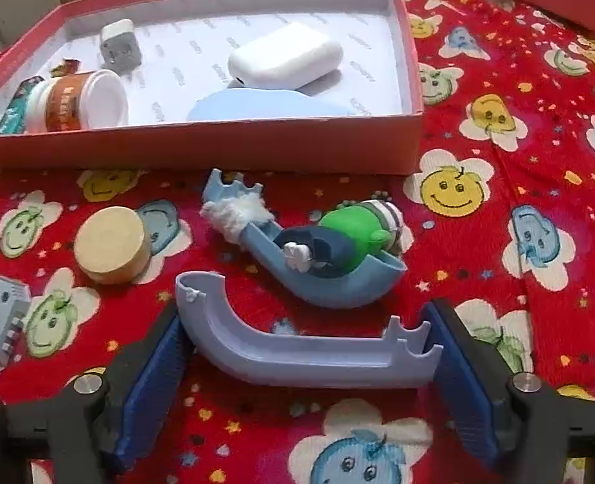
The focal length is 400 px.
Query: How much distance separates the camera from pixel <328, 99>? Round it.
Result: 0.19 m
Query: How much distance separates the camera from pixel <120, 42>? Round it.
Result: 0.21 m
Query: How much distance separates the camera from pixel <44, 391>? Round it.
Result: 0.12 m
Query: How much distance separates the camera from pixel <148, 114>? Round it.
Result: 0.20 m
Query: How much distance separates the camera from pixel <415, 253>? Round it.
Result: 0.14 m
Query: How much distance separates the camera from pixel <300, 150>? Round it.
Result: 0.15 m
